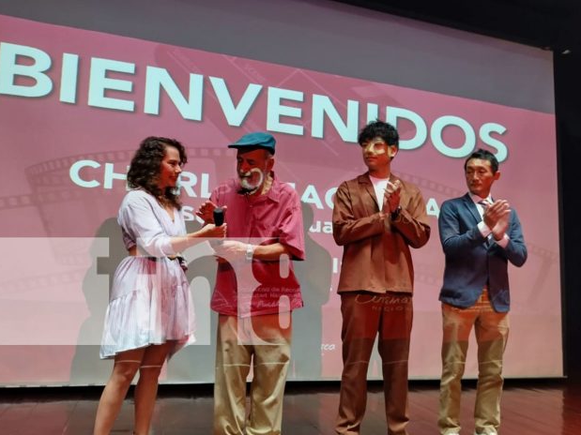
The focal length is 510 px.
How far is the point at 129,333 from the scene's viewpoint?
1887 mm

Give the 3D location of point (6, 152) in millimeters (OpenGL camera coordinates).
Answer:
(-1745, 400, -3105)

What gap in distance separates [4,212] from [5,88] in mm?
766

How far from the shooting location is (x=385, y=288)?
2.26 meters

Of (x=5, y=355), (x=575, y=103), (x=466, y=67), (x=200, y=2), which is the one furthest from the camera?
(x=575, y=103)

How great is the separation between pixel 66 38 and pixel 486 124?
3252mm

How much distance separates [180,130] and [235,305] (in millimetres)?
1787

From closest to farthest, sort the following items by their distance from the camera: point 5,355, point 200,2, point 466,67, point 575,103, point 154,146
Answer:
point 154,146 → point 5,355 → point 200,2 → point 466,67 → point 575,103

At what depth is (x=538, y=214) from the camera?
14.0 ft

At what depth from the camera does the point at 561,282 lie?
431 cm

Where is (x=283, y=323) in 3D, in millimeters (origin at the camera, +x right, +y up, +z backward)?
(-27, -438, -2080)

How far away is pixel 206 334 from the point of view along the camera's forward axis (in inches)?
134

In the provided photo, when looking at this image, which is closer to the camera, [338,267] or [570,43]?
[338,267]

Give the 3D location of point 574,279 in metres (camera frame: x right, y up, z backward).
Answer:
(3.21, -0.71, -5.71)

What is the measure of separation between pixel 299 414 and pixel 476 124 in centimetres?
273

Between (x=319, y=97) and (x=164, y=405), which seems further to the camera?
(x=319, y=97)

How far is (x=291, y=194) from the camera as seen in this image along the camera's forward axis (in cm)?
216

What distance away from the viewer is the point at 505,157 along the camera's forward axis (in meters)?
4.24

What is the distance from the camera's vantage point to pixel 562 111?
5197 mm

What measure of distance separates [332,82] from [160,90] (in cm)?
128

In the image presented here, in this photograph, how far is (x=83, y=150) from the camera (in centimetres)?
324

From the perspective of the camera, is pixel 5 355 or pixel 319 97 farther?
pixel 319 97

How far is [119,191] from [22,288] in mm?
817
